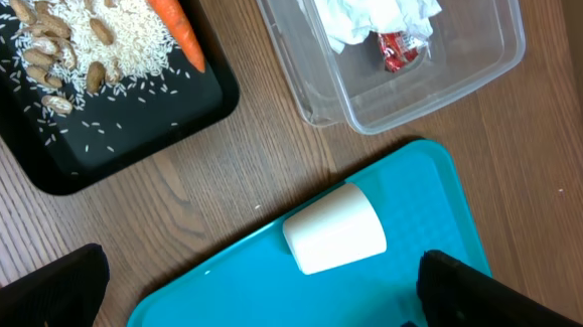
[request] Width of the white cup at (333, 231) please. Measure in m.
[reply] 0.090m
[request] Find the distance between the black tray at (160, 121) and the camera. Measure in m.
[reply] 0.317m
